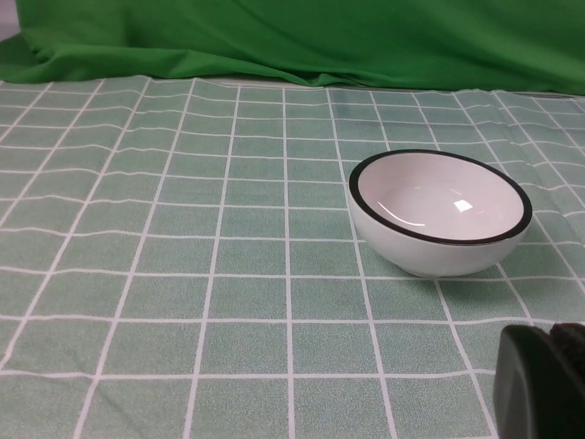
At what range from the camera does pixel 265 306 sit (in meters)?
0.322

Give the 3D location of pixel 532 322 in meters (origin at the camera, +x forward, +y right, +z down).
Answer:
(0.319, 0.142, 0.061)

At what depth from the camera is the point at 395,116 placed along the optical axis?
1.822 feet

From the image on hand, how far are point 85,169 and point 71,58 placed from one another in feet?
0.623

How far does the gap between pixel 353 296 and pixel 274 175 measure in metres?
0.151

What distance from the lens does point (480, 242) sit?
0.968ft

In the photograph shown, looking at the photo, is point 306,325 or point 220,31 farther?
point 220,31

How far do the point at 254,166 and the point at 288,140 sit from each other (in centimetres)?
5.9

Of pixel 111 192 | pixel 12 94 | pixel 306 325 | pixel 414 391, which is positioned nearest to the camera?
pixel 414 391

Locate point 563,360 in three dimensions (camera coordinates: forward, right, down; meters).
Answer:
(0.096, 0.049, 0.025)

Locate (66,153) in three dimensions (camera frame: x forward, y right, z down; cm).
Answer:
(45.8, -18.1, -5.2)

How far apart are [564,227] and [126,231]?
0.316m

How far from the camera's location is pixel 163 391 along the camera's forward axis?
27.2 centimetres

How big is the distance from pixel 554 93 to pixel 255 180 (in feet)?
1.332

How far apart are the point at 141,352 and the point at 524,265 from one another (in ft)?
0.818

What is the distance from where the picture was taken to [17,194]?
40.6 cm

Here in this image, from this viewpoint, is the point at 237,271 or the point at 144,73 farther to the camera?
the point at 144,73

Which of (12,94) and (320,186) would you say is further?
(12,94)

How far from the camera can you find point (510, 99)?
60.4 cm

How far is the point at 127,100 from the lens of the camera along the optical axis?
1.804 ft

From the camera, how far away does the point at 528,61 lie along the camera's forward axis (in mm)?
613

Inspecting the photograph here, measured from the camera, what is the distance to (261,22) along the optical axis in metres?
0.594

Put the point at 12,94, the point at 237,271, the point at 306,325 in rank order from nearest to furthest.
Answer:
1. the point at 306,325
2. the point at 237,271
3. the point at 12,94
